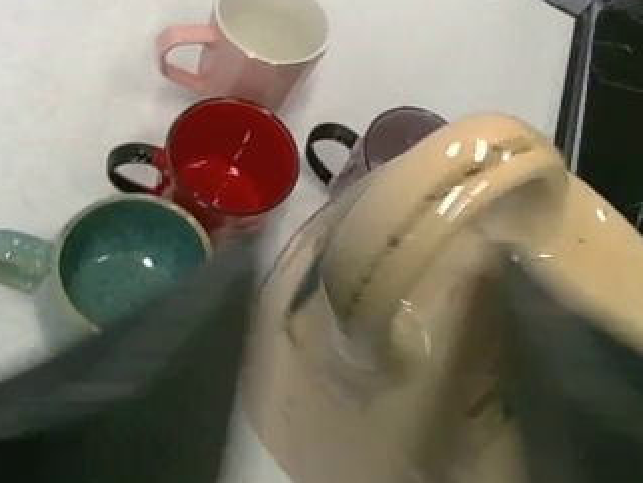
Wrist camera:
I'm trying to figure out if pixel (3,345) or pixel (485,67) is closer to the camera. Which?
pixel (3,345)

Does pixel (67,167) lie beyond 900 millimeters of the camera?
No

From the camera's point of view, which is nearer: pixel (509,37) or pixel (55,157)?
pixel (55,157)

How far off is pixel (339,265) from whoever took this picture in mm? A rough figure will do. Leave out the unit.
124

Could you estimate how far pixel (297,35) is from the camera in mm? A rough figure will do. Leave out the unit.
570

